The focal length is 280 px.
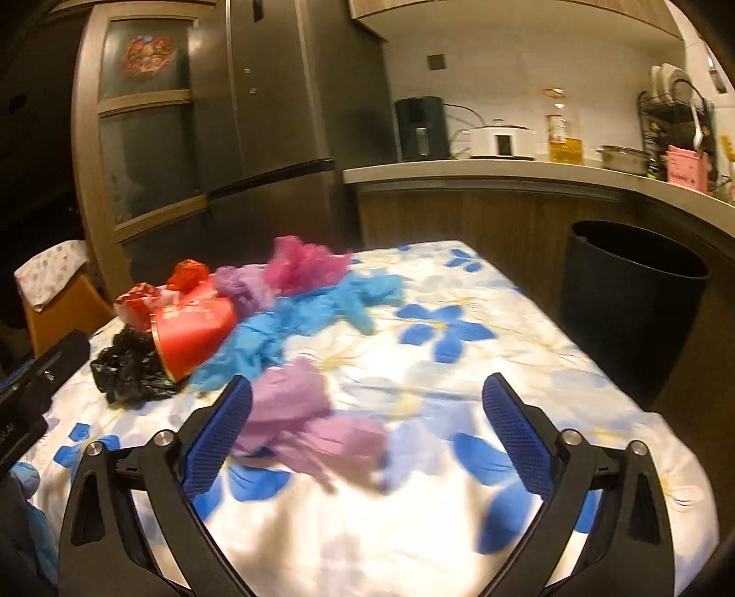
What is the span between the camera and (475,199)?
786 millimetres

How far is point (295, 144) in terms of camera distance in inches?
32.13

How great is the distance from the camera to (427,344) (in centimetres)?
24.2

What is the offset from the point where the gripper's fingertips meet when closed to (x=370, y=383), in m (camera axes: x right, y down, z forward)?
(0.002, 0.025, 0.079)

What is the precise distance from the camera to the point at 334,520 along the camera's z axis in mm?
121

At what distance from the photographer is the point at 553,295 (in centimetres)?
79.1

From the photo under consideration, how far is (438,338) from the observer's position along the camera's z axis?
0.819ft

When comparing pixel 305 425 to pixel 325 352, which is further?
pixel 325 352

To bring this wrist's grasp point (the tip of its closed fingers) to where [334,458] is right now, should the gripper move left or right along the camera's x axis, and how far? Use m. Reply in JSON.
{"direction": "left", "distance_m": 0.020}

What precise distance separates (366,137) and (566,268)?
100.1 cm

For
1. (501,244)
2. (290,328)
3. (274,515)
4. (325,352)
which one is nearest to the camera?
(274,515)

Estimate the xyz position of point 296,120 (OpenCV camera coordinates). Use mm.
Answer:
(-225, -587, 766)

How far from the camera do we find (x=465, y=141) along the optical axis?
3.533 feet

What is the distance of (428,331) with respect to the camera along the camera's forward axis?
26.0 cm

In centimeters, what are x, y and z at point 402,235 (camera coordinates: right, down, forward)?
(12.5, -22.7, 95.6)

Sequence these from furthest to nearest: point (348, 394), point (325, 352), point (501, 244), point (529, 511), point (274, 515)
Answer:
point (501, 244) → point (325, 352) → point (348, 394) → point (274, 515) → point (529, 511)

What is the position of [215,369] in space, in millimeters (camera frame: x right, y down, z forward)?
(-129, 58, 213)

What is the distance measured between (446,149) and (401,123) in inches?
8.75

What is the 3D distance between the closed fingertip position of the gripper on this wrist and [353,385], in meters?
0.083

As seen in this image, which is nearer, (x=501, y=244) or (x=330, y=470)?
(x=330, y=470)

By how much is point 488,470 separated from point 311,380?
0.121 meters

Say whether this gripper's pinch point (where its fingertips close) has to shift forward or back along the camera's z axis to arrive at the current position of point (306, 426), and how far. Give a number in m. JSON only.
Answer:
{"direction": "forward", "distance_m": 0.026}

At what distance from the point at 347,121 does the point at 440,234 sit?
0.547 metres

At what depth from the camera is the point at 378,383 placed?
0.207 meters

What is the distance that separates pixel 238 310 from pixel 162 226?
3.797 ft

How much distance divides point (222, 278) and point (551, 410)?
0.313m

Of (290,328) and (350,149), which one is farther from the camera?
(350,149)
